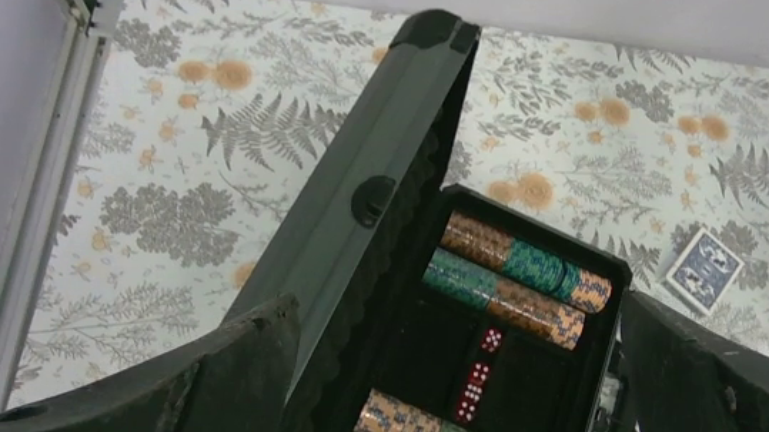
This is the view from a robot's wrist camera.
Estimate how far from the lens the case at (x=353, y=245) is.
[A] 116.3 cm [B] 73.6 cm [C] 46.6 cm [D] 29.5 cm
[D] 29.5 cm

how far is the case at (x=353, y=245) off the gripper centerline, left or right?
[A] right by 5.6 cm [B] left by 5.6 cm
[B] left by 5.6 cm

